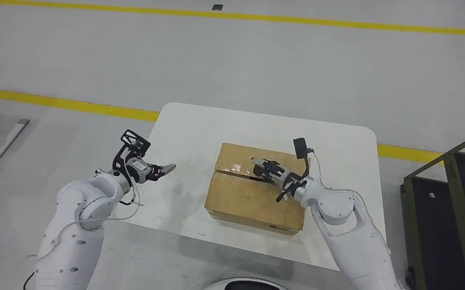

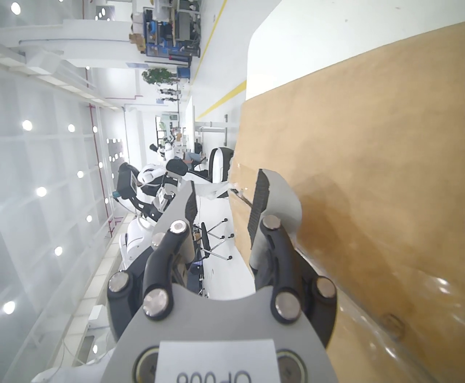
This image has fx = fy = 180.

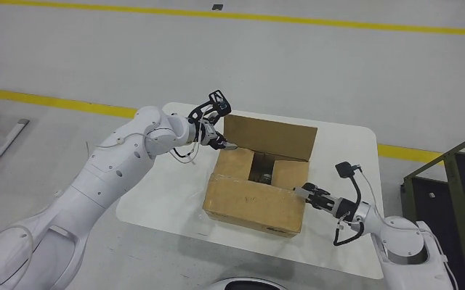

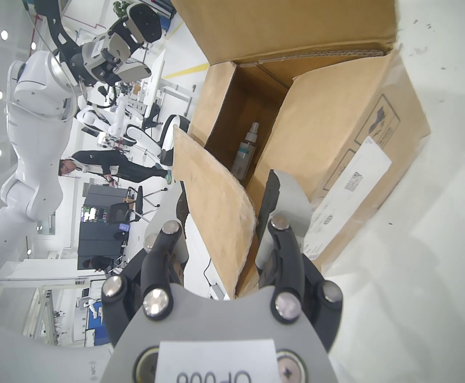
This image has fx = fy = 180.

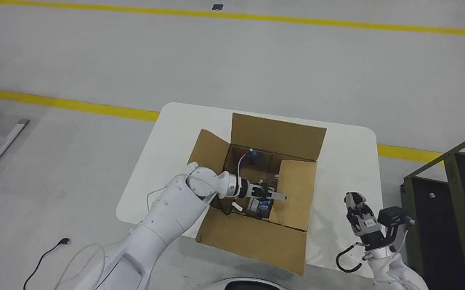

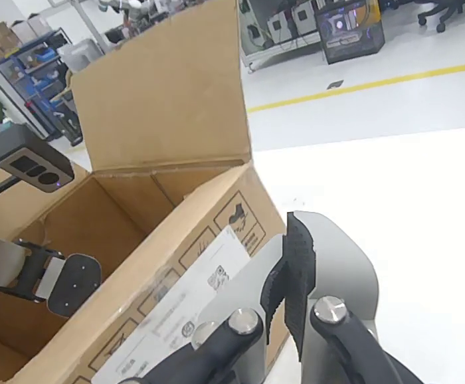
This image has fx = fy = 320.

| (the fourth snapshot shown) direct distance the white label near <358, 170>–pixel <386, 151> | 0.03m |
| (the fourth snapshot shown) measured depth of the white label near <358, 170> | 0.13m |
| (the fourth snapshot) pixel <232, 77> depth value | 0.23m |
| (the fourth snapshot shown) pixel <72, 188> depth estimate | 5.19m |
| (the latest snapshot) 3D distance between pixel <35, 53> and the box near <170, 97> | 6.06m |
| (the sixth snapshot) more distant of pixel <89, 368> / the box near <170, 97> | the box near <170, 97> |
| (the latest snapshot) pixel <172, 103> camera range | 0.34m |
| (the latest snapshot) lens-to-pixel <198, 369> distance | 0.07m |
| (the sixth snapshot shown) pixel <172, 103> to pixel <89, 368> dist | 0.25m |
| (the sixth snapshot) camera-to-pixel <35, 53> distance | 5.35m |
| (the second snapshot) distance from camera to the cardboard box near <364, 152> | 0.08m |
